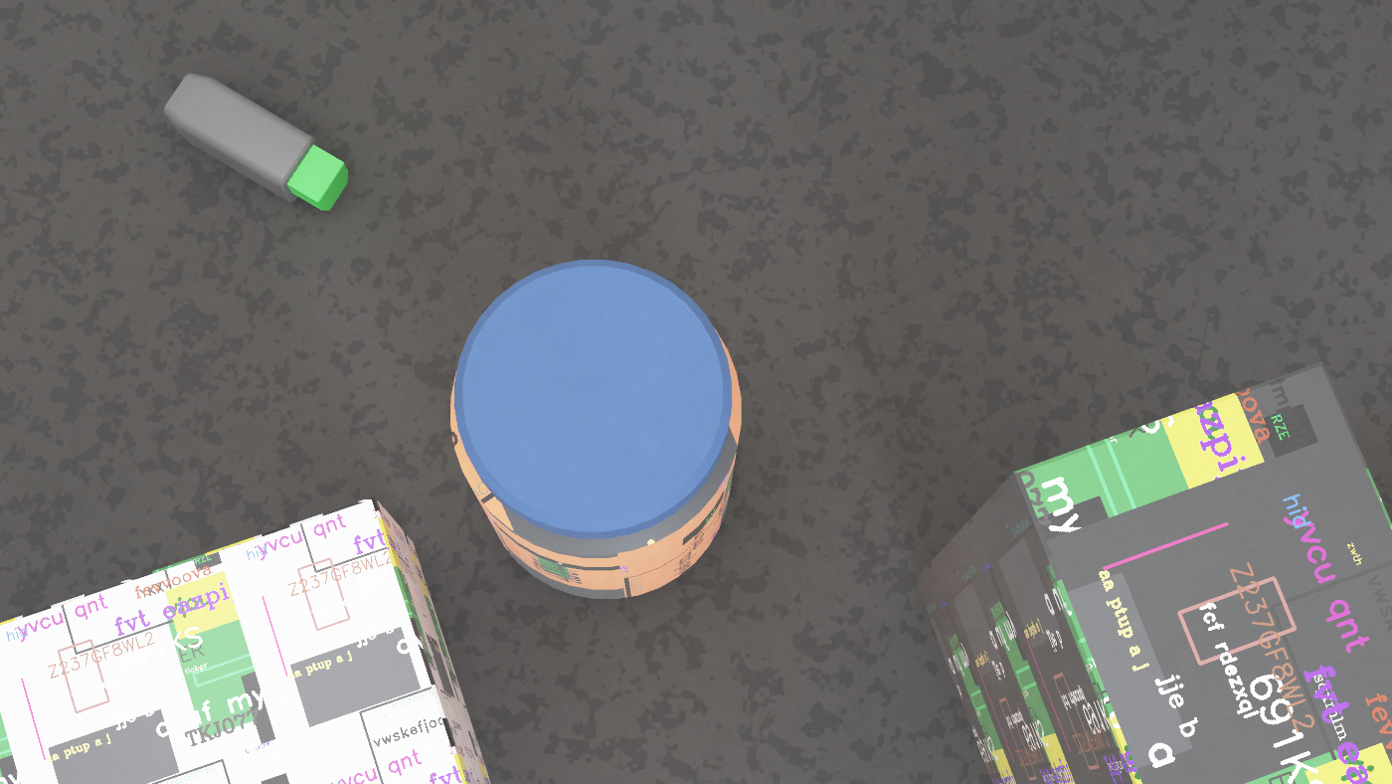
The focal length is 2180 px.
- distance camera to the surface at (x=183, y=761): 19.0 inches
- farther one between the jar at (x=598, y=426) and the surface at (x=104, y=428): the surface at (x=104, y=428)
- estimated 3D distance, the jar at (x=598, y=426) to the plug at (x=255, y=142): 6.4 inches
- distance the surface at (x=183, y=761) to the surface at (x=721, y=303): 7.5 inches
- camera-to-plug at (x=255, y=142) distance: 22.6 inches
- the surface at (x=201, y=710) range from camera: 19.1 inches
- the surface at (x=721, y=303) distance from lens: 23.0 inches
